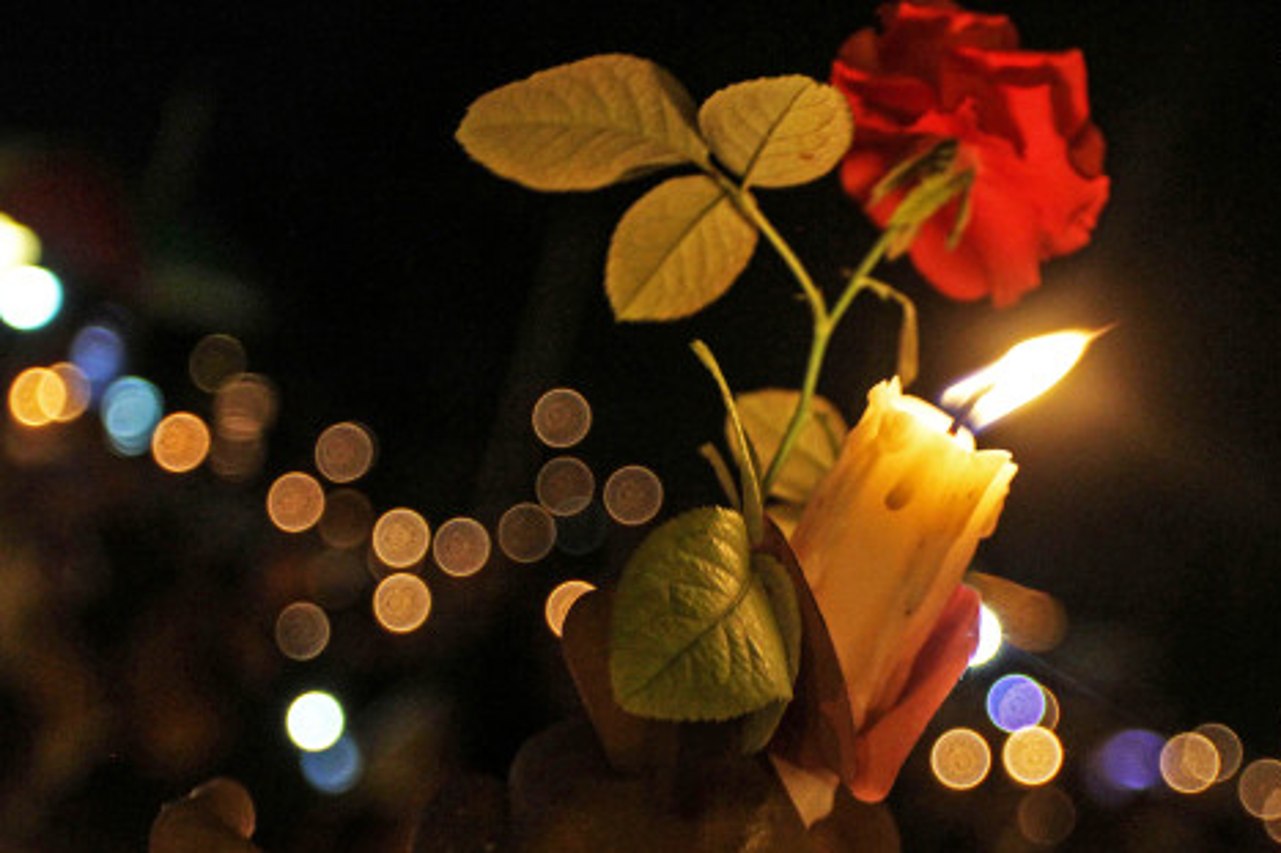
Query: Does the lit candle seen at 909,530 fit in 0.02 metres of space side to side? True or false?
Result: false
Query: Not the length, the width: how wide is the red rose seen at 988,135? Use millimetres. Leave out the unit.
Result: 71
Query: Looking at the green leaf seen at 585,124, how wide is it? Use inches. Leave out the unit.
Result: 1.2
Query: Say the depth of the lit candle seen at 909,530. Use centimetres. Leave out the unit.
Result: 44.9
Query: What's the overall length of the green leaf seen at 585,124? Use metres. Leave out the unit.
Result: 0.058
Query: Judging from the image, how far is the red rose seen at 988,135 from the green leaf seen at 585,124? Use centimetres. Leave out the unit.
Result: 11.2
